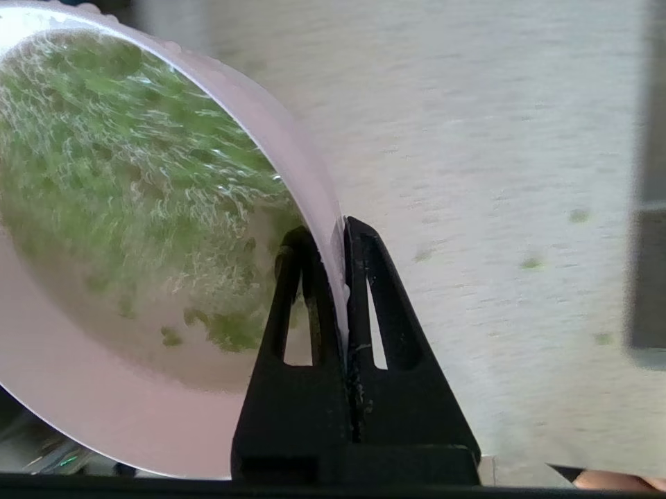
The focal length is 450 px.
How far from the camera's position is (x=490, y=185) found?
281 millimetres

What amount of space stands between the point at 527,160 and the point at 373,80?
4.01 inches

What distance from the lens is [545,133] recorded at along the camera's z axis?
262 mm

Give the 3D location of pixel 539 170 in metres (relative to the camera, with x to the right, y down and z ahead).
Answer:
(0.120, -0.046, 0.271)

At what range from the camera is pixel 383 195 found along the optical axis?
0.990 feet

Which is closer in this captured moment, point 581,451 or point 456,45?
point 456,45

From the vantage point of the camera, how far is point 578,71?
246mm

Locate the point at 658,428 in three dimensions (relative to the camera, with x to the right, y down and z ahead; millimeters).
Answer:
(218, 121, 317)

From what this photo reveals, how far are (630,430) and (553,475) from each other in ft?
0.214

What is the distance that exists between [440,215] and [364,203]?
1.99 inches

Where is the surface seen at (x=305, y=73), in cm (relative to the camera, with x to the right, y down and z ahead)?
(-1.8, -11.1, 27.9)

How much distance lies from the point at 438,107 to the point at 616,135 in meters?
0.095

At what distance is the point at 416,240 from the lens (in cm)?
30.9

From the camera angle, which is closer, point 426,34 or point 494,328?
point 426,34

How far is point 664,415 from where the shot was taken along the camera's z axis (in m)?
0.314

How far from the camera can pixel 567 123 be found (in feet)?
0.846

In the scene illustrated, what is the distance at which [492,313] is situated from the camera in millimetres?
319

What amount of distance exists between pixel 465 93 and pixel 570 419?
242 millimetres

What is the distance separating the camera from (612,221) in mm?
275

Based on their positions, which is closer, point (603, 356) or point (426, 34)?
point (426, 34)

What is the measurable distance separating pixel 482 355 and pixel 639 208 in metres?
0.138
